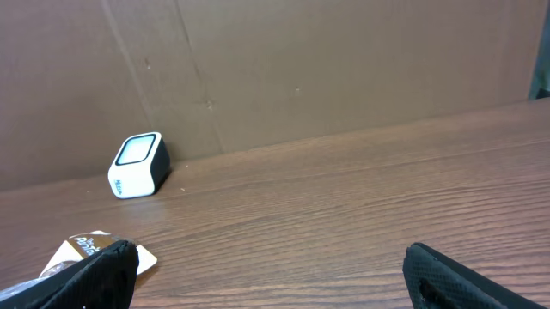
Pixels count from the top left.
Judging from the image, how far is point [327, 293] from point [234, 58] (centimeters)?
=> 45.8 centimeters or so.
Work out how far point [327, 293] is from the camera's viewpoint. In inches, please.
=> Looks like 11.0 inches.
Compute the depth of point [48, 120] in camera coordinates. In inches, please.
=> Around 25.5 inches.
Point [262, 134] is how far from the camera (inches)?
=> Looks like 25.0 inches.
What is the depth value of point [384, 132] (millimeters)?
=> 577 millimeters from the camera.
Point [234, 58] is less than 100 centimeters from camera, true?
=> Yes.
